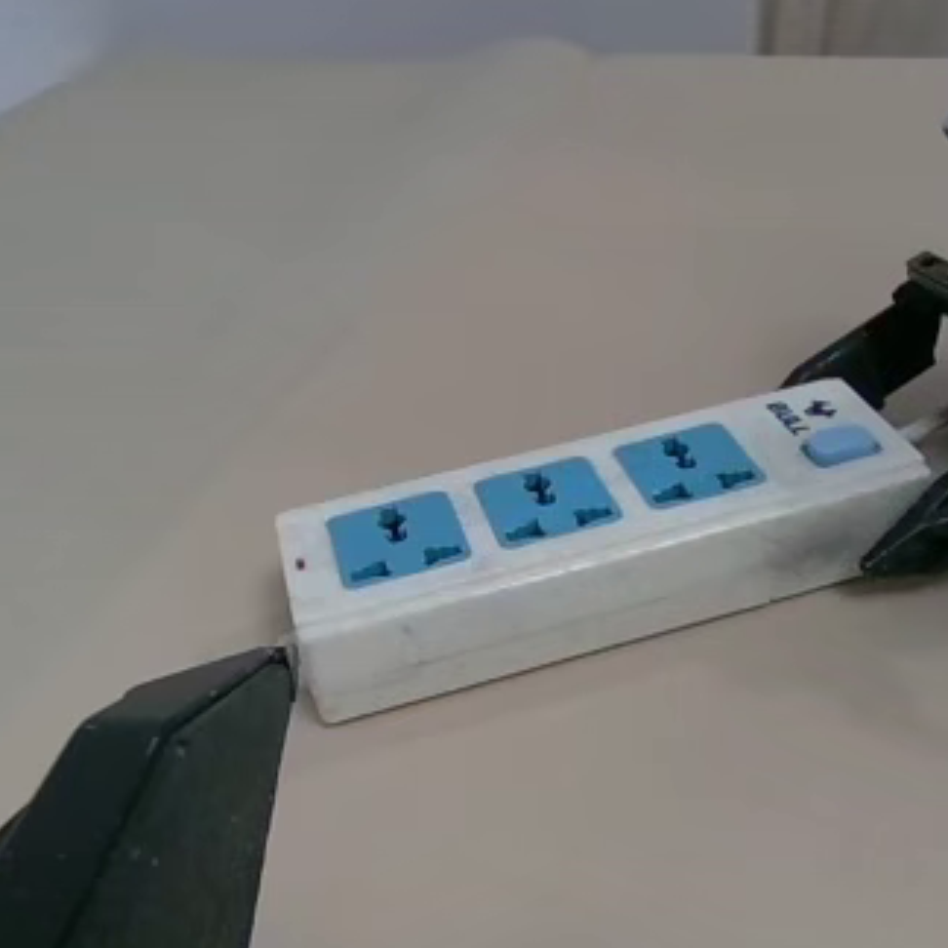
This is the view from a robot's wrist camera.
Question: Would a right-to-left scan of this photo reach the blue switch at [829, 449] before the long white plastic power strip at [431, 583]?
Answer: yes

Question: Printed on a clear overhead transparency and flipped over, which side of the long white plastic power strip at [431, 583] would the blue switch at [829, 449] show up on, left or right?
Answer: left

